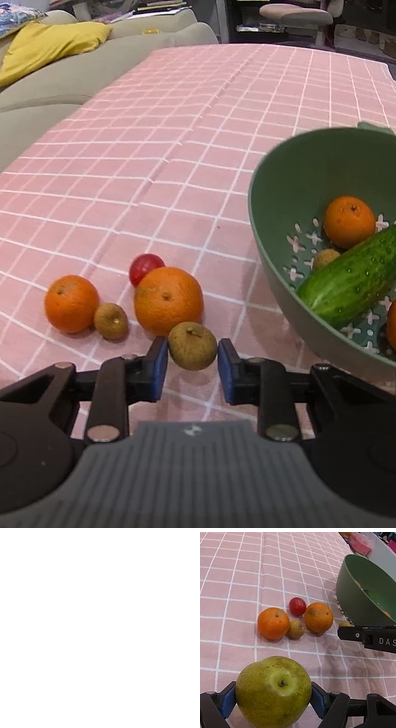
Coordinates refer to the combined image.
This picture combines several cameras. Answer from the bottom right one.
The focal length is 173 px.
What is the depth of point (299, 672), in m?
0.116
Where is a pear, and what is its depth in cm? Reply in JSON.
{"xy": [273, 693], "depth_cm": 10.4}
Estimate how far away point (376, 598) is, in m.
0.379
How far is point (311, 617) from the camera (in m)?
0.250
